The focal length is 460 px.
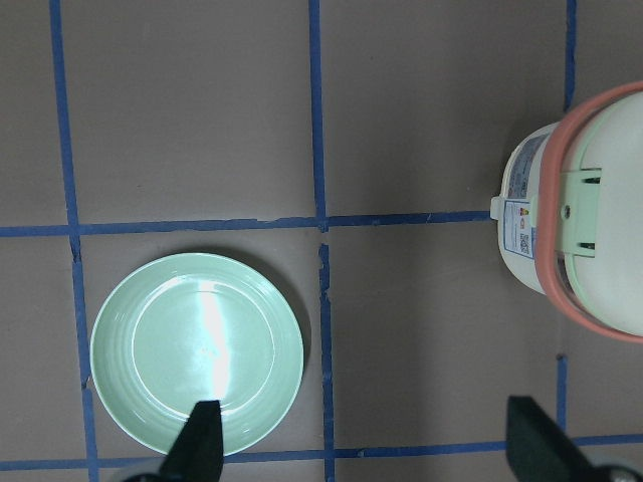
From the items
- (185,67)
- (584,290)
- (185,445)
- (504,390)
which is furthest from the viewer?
(504,390)

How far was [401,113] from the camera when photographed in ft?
1.476

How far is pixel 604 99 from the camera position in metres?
0.309

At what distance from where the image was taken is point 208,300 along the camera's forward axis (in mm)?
460

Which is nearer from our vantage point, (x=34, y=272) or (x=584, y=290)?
(x=584, y=290)

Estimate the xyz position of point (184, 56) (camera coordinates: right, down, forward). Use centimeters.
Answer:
(-13.4, -17.4, 43.9)

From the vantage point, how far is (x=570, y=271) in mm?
315

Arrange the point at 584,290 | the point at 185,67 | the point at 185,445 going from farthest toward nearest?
the point at 185,67 > the point at 584,290 > the point at 185,445

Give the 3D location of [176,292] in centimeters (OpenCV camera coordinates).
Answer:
(-14.8, 5.2, 45.9)

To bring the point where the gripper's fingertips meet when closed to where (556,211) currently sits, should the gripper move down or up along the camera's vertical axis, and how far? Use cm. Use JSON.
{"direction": "up", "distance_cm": 7.8}

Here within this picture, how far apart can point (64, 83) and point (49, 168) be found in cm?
8.1

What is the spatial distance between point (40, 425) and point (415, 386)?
38.5 centimetres

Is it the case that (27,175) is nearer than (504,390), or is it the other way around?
(27,175)

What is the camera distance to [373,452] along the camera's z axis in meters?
0.484

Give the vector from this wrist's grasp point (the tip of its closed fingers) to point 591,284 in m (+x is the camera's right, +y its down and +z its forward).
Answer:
(0.160, -0.030, 0.141)

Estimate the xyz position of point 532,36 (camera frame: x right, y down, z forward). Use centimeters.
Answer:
(19.9, -19.6, 44.6)

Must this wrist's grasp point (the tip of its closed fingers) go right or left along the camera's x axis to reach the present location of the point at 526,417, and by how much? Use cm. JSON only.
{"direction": "right", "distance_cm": 4.6}

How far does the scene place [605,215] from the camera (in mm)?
290

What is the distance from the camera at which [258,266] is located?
0.461 m

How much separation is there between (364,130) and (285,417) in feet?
0.987

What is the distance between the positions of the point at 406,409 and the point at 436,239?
0.586 feet

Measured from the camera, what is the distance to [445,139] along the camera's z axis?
45.4cm

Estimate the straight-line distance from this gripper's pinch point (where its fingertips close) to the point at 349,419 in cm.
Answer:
34.4

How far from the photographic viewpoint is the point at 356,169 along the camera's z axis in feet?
1.490

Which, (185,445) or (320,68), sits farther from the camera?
(320,68)

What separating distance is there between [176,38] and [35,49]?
0.132 m

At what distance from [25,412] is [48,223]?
0.196m
